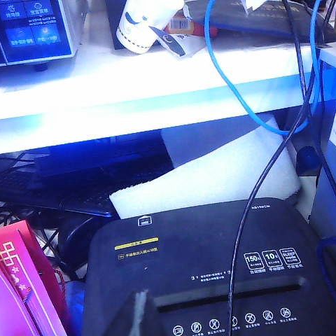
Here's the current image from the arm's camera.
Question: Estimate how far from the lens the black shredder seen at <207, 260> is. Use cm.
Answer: 43.7cm

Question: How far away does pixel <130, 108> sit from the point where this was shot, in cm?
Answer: 43.3cm

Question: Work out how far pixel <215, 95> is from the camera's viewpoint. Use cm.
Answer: 44.0cm

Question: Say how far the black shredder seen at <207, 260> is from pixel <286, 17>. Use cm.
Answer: 33.8cm

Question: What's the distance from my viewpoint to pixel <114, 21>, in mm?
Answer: 448mm

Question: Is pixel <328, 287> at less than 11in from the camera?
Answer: no

